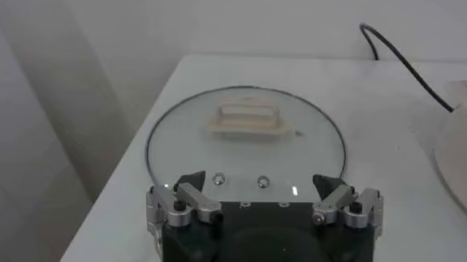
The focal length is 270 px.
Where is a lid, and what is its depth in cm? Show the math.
Position in the image: (247, 134)
Opposite edges: (148, 143), (343, 143)
Apparent size = 343 - 148 = 195 px
Physical size ~ 27.6 cm
Distance from the camera = focal length * physical size / apparent size = 270 * 27.6 / 195 = 38.2 cm
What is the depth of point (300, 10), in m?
0.553
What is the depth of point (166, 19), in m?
0.571
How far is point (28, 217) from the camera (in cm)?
54.7
